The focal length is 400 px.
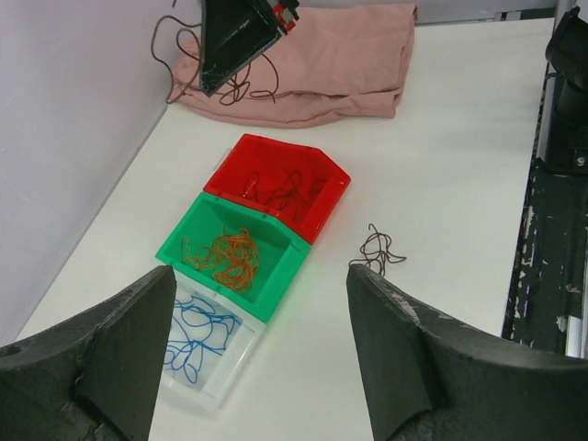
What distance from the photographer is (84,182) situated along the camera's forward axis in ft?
2.462

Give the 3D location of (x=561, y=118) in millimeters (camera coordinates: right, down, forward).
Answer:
(348, -133, 541)

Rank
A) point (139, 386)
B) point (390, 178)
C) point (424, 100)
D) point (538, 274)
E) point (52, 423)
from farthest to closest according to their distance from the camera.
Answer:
point (424, 100) > point (390, 178) > point (538, 274) > point (139, 386) > point (52, 423)

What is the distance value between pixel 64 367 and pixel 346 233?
516mm

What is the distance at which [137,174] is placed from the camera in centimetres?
78.6

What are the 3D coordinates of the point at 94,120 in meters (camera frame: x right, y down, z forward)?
(-0.392, -0.196, 0.750)

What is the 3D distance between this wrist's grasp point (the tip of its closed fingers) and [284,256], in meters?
0.376

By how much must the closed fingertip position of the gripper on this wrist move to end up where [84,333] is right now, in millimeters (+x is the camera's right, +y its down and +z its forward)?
(-31, 4, -68)

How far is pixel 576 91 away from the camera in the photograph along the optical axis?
501 mm

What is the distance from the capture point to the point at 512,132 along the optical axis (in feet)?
1.897

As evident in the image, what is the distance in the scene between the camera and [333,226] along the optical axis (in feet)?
1.909

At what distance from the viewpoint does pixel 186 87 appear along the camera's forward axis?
2.734ft

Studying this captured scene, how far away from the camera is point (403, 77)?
69.0cm

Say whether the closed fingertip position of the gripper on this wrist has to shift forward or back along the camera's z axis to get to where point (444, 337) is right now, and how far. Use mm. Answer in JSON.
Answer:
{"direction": "back", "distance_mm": 67}

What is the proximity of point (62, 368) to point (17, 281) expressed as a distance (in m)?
0.750

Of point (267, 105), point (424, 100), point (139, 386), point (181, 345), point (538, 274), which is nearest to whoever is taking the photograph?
point (139, 386)

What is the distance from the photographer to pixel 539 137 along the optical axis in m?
0.558

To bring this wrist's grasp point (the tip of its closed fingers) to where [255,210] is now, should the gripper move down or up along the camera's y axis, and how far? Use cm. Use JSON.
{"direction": "up", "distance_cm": 3.2}

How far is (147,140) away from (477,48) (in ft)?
2.180

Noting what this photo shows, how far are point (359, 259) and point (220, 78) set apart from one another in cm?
31.6

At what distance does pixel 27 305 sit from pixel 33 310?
0.054ft

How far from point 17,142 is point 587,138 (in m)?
0.838

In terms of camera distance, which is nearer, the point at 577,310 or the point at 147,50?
the point at 577,310

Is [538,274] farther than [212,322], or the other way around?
[212,322]

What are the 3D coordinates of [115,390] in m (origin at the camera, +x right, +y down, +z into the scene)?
(-0.040, 0.038, 0.086)

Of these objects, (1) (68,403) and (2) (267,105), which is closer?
(1) (68,403)

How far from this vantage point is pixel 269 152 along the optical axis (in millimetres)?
620
